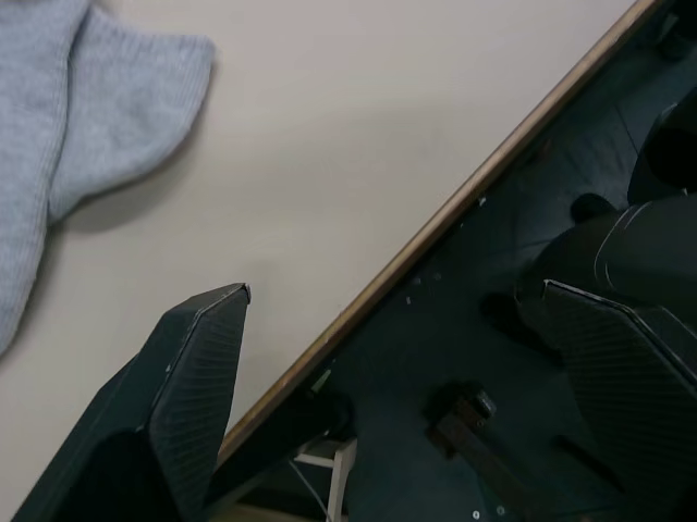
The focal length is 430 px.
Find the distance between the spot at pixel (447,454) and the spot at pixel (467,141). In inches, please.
~29.9 in

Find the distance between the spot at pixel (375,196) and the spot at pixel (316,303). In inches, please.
~1.6 in

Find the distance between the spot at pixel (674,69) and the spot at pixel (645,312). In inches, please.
~40.7 in

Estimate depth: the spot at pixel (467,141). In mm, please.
~139 mm

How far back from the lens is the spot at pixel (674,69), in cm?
~83.1 cm

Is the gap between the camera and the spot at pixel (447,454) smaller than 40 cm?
no

